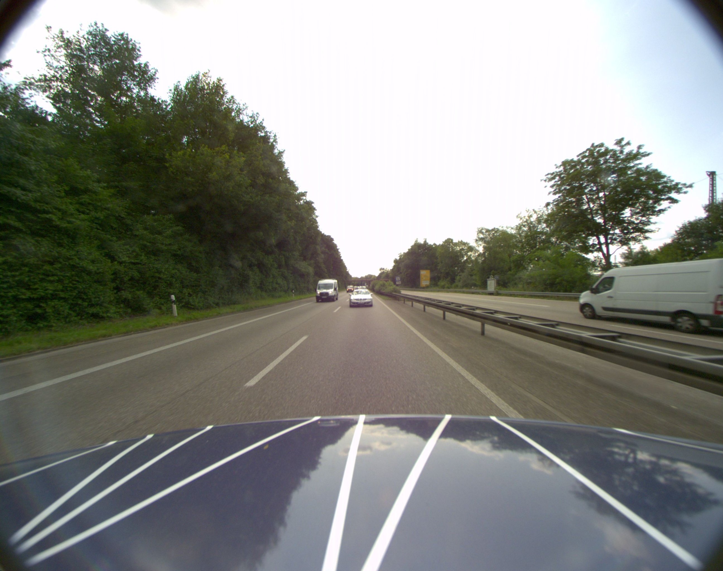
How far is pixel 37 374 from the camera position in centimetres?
546

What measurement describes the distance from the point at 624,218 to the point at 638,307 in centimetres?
1737

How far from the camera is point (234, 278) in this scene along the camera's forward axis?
23.5 meters

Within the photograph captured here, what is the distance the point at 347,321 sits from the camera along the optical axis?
40.3ft

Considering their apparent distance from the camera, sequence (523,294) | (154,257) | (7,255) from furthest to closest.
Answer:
(523,294) → (154,257) → (7,255)

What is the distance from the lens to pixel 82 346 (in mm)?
7727

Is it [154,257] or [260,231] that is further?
[260,231]

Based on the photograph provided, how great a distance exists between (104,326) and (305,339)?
8219mm

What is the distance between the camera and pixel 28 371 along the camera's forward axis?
18.7 feet

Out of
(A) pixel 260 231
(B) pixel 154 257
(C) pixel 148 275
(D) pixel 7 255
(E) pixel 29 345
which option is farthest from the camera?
(A) pixel 260 231

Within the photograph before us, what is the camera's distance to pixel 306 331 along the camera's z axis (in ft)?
32.2

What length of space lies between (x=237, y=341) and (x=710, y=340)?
15.2 meters

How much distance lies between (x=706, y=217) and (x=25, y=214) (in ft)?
192

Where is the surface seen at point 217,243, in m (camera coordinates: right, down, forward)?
(-12.08, -3.75, 21.14)

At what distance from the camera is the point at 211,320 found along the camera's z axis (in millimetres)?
14031

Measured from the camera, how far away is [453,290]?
54.4 meters

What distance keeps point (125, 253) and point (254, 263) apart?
15120 millimetres

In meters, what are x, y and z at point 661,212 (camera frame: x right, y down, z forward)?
(22.13, -5.65, 18.84)

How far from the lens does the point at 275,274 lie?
34058mm

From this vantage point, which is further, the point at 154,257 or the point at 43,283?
the point at 154,257

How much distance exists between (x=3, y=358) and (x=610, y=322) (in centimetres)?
2114

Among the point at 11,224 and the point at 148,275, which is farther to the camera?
the point at 148,275

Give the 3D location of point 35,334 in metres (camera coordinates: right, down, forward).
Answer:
(-10.86, 1.52, 8.44)
